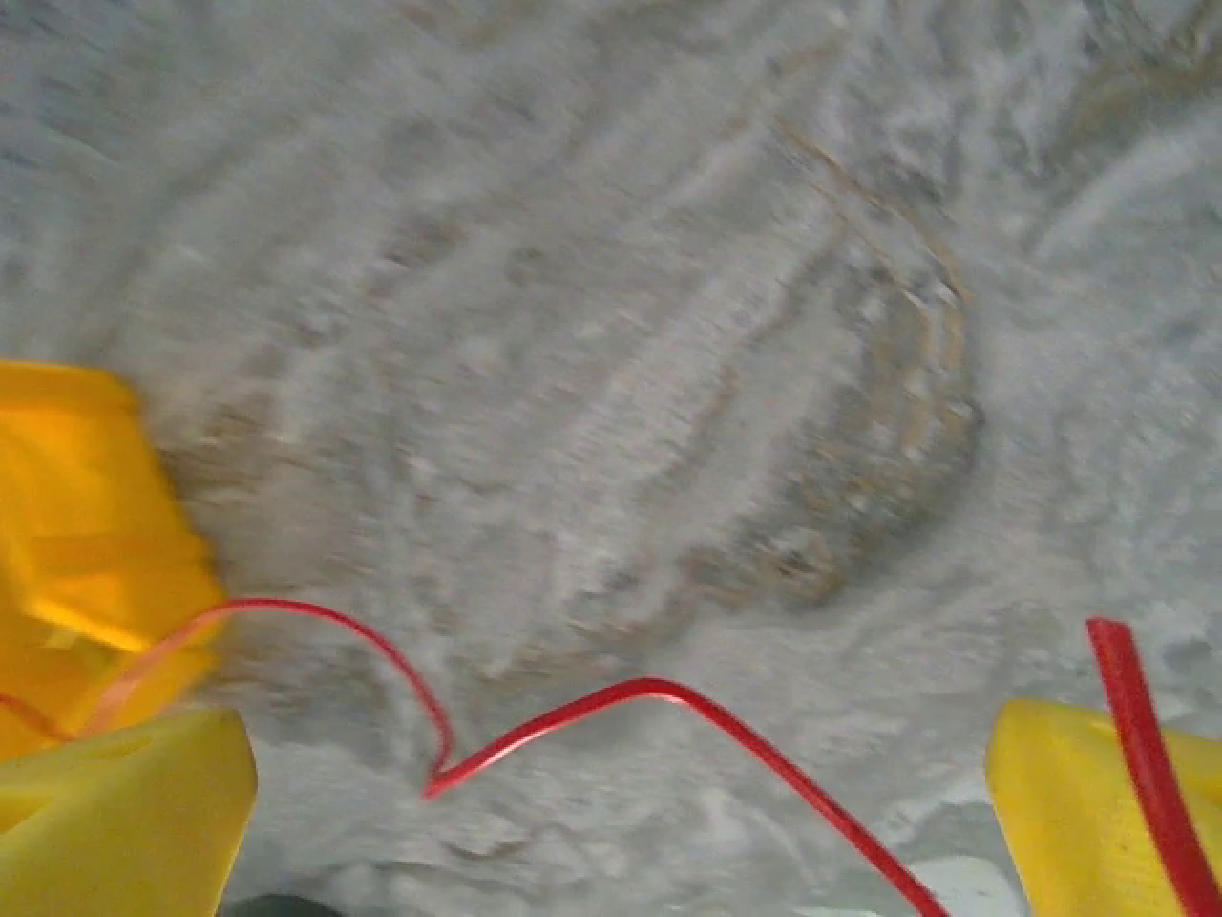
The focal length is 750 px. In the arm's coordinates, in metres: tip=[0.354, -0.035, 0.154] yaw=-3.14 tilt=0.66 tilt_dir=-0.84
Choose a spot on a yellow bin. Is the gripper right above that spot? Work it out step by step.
Yellow bin: pixel (104, 562)
Spot straight below the gripper: (839, 589)
Offset right in the picture: about -0.277 m
Offset up in the picture: about 0.003 m
Picture right, in the arm's axes = (cos(yaw), sin(yaw)) = (cos(-3.14), sin(-3.14)) = (-1.000, -0.002)
Picture up, in the arm's axes = (-sin(yaw), cos(yaw)) = (0.002, -1.000)
Move = offset right * picture right + offset up * picture up = -0.277 * (-1.000, -0.002) + 0.003 * (0.002, -1.000) = (0.277, -0.002) m
Target = tip + move = (0.354, -0.035) + (0.277, -0.002) = (0.631, -0.037) m
Length of the move = sqrt(0.277^2 + (-0.002)^2) = 0.277 m
Lined up (within 0.02 m)? 0.277 >= 0.02, so no
